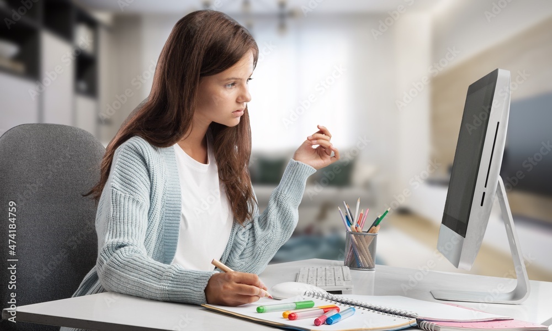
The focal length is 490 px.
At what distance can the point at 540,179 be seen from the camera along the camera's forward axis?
3.78 m

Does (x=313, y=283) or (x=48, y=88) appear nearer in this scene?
(x=313, y=283)

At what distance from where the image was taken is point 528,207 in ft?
12.2

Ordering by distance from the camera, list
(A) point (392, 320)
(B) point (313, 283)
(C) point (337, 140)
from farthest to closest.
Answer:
1. (C) point (337, 140)
2. (B) point (313, 283)
3. (A) point (392, 320)

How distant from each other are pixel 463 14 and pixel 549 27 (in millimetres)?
1190

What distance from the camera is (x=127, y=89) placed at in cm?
488

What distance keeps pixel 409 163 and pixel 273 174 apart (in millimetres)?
1409

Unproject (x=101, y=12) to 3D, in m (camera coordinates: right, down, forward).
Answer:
(-1.73, -1.52, 4.92)

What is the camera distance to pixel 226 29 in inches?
40.9

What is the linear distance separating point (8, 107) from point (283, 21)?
2.73m

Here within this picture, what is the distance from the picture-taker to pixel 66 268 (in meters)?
1.09

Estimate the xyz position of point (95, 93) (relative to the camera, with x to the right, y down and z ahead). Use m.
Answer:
(-1.62, -0.65, 4.43)

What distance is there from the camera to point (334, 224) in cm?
482

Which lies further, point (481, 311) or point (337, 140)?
point (337, 140)

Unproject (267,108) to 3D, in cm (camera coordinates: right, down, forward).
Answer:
(-8, -56, 479)

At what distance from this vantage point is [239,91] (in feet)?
3.44

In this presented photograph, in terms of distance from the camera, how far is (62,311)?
659 millimetres

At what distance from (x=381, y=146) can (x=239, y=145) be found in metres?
3.98

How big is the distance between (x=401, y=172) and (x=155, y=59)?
2694 mm

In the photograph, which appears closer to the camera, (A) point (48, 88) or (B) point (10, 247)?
(B) point (10, 247)

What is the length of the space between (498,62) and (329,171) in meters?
1.82

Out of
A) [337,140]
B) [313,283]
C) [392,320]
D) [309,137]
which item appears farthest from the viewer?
[337,140]

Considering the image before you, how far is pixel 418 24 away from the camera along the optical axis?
4980 mm
